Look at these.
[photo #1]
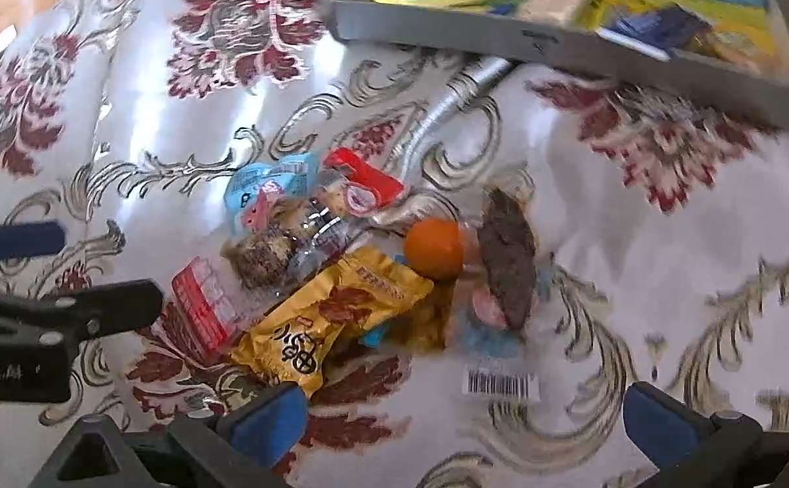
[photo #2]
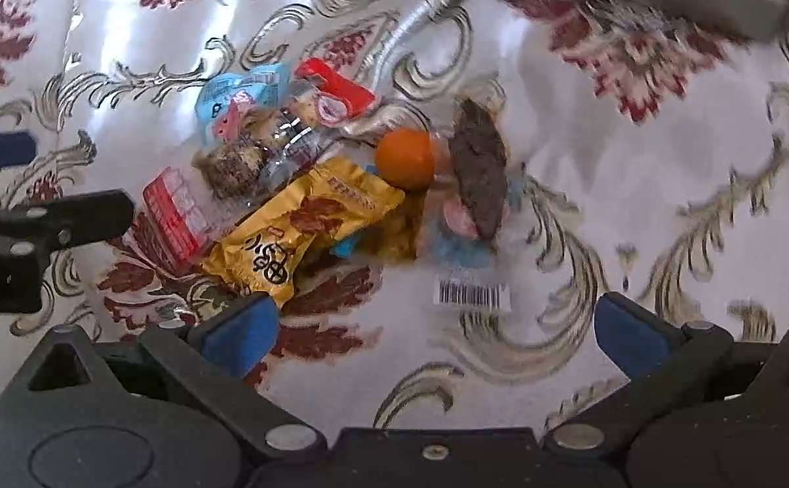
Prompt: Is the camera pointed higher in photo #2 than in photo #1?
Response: no

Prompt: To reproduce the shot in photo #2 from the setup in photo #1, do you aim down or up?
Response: down

